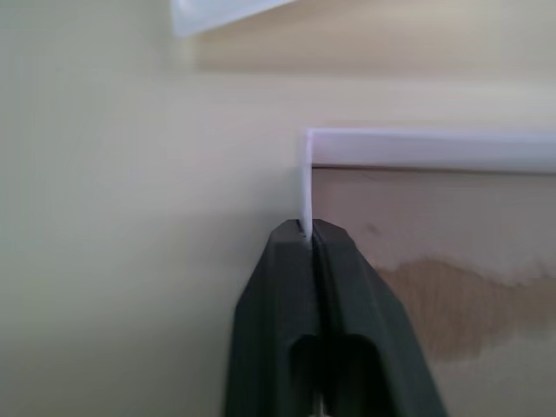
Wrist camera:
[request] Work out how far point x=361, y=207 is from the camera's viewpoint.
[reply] 10.5 cm
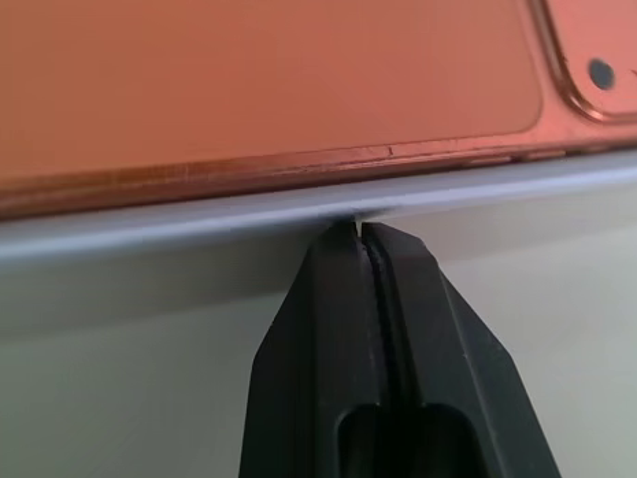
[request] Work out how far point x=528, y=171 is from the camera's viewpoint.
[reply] 10.6 cm
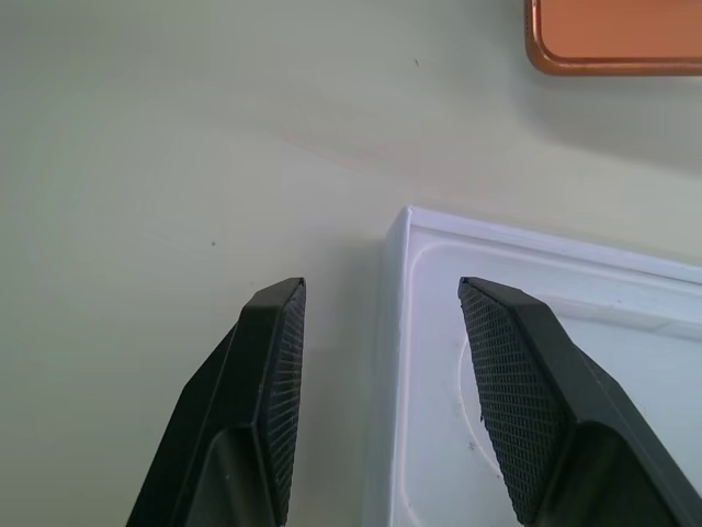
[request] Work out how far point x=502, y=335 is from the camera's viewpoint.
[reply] 7.7 cm
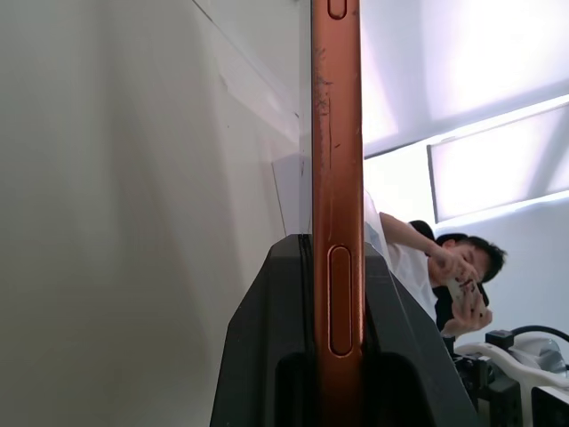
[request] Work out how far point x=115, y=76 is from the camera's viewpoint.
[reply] 12.2 cm
